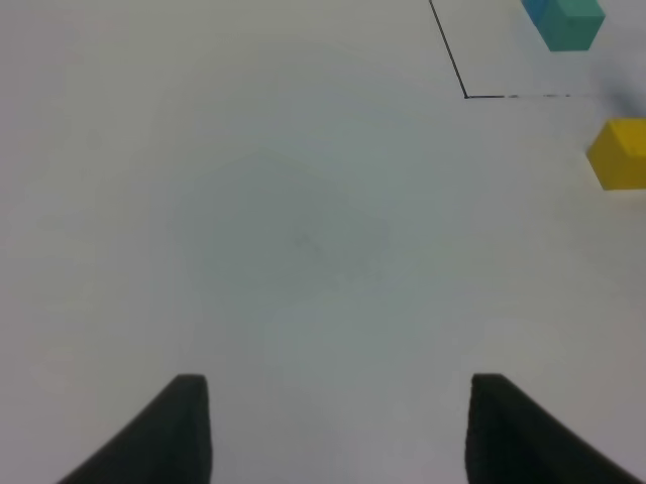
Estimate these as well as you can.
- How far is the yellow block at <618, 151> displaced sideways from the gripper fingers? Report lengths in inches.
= 8.6 to the right
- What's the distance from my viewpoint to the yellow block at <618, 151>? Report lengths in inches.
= 18.5
